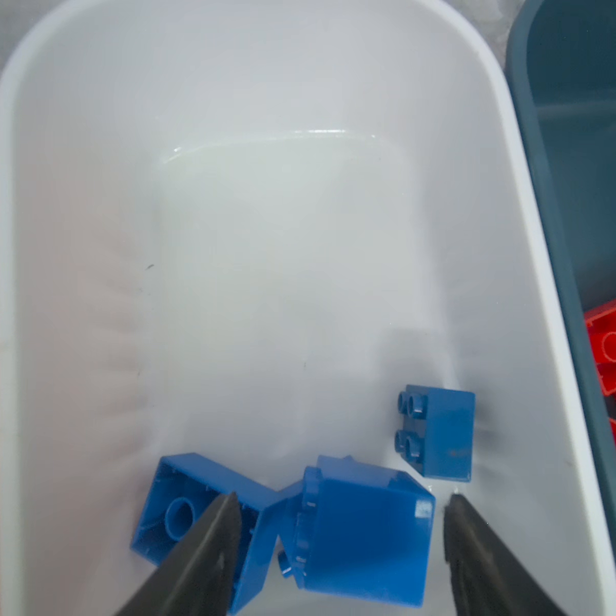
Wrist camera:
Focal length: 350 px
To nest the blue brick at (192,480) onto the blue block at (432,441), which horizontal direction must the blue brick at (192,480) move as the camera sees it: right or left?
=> right
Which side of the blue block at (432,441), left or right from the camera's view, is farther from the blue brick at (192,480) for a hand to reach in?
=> right
